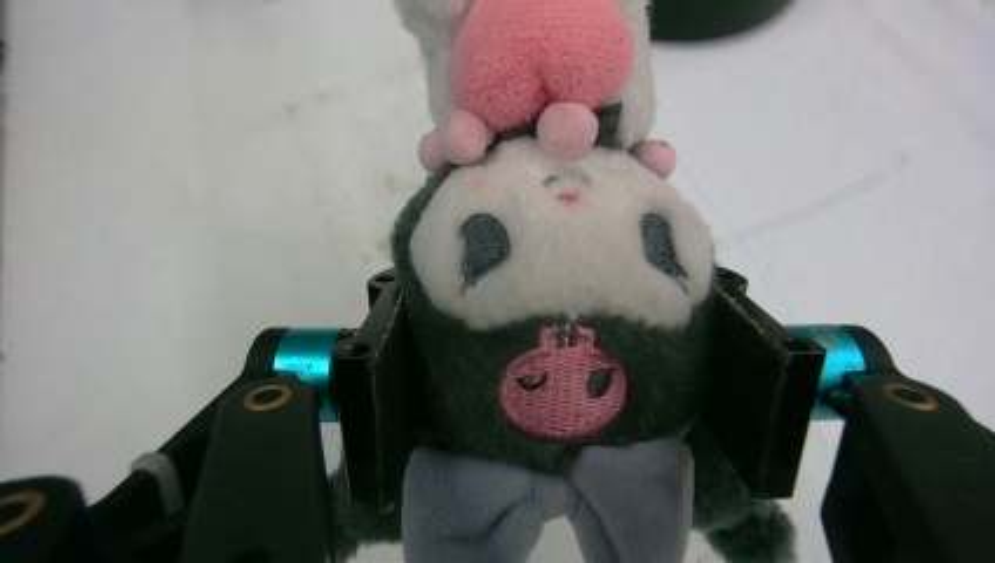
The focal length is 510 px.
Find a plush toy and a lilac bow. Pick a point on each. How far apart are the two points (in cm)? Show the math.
Plush toy: pixel (554, 261), depth ≈ 6.1 cm
Lilac bow: pixel (482, 503), depth ≈ 6.5 cm
Offset across the image ≈ 3.2 cm
Depth offset = 6.5 − 6.1 = 0.4 cm
Straight-line distance = √(offset across the image² + depth offset²) = √(3.2² + 0.4²) = 3.2 cm
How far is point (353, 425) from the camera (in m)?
0.070
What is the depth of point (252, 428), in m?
0.060
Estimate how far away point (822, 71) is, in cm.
25.4
